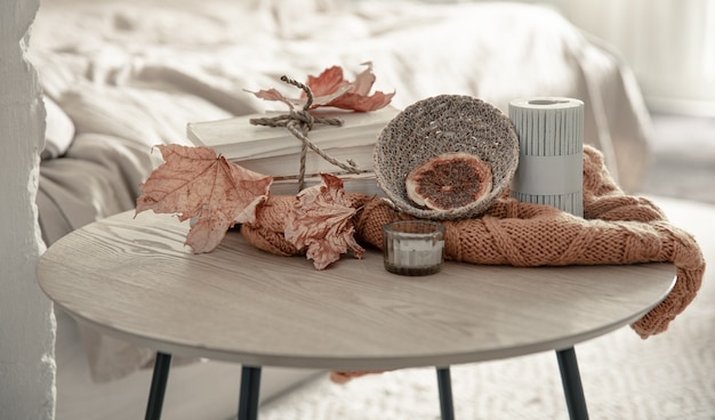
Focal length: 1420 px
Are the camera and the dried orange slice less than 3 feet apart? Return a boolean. False
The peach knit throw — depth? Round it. 5 feet.
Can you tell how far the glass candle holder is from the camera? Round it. 5 feet.
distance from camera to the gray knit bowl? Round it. 5 feet.
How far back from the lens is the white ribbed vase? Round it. 5 feet.
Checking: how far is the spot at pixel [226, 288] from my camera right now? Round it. 5 feet.
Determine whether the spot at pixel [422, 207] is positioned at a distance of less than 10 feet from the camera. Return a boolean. True
